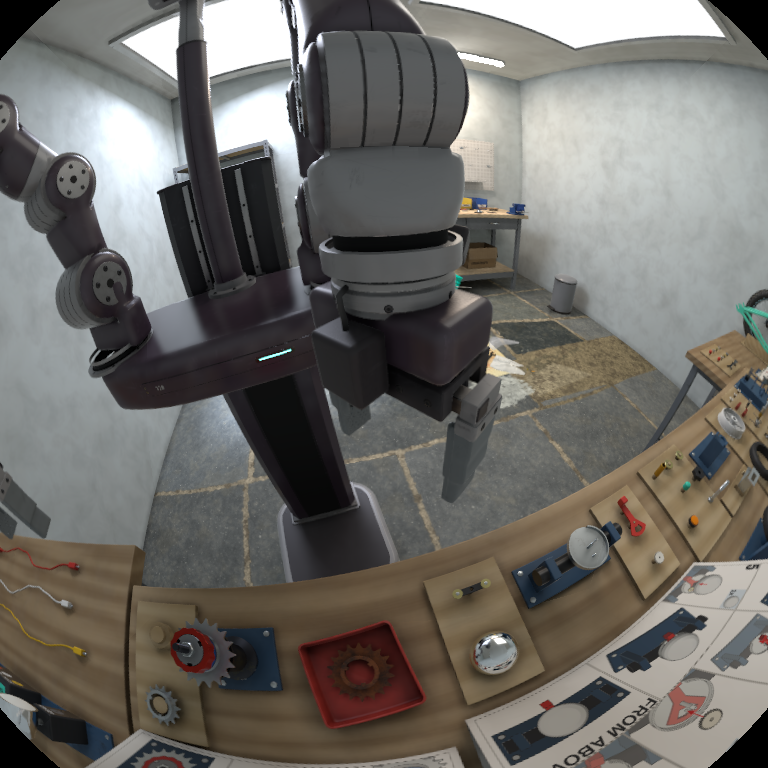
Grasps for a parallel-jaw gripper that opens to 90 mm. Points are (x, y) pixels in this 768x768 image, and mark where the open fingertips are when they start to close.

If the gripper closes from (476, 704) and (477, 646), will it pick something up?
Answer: No

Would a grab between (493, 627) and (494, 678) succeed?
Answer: Yes

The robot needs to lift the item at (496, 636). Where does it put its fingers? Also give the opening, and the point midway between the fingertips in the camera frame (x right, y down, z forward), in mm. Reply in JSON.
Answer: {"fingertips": [[492, 682], [493, 623]], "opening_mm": 77, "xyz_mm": [126, 310, 235]}

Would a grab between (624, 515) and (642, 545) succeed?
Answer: No

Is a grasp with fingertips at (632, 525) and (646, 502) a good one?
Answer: No

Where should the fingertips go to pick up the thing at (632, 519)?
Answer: [[614, 498], [642, 538]]

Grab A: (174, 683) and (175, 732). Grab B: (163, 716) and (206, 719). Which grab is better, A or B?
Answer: A

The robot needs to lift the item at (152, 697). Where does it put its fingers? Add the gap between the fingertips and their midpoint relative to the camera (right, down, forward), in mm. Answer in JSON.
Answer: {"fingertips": [[160, 678], [174, 730]], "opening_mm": 81, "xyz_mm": [-283, 418, 152]}

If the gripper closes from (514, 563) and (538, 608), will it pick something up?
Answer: No

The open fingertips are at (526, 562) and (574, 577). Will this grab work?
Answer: No

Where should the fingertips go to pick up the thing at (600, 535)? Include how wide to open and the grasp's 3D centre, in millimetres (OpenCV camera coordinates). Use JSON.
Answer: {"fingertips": [[561, 540], [601, 571]], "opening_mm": 70, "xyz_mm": [234, 204, 265]}

